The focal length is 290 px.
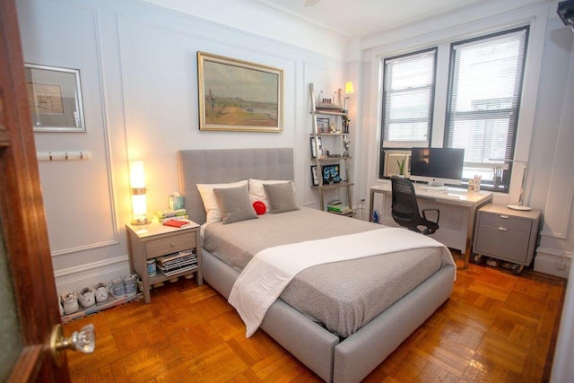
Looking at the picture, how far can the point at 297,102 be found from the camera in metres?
4.01

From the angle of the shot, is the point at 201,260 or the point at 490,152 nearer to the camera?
the point at 201,260

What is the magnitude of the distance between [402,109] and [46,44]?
4049 mm

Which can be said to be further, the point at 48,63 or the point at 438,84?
the point at 438,84

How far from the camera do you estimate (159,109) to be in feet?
9.39

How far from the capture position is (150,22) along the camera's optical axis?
270 centimetres

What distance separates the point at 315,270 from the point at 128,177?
6.53 feet

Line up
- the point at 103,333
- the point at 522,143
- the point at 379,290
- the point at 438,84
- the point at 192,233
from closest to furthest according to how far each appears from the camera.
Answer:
the point at 379,290, the point at 103,333, the point at 192,233, the point at 522,143, the point at 438,84

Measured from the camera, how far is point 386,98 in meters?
4.42

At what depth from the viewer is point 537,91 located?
3045 mm

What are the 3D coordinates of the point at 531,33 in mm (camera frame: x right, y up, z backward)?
(2552, 1649, -3059)

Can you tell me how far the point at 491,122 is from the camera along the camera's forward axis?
3.48m

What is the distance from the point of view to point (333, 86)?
14.6ft

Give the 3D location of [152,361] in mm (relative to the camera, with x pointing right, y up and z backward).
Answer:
(-866, -1087, -1878)

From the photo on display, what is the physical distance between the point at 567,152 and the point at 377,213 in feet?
7.41

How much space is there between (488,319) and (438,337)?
552 mm

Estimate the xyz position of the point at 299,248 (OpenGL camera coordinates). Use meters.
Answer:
(0.09, -0.43, -2.19)

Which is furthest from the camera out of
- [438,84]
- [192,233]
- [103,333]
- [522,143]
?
[438,84]

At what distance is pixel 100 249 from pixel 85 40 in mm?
1784

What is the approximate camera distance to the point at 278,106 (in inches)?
148

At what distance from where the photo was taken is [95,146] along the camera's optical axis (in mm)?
2531

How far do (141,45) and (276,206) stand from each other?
2.04 metres
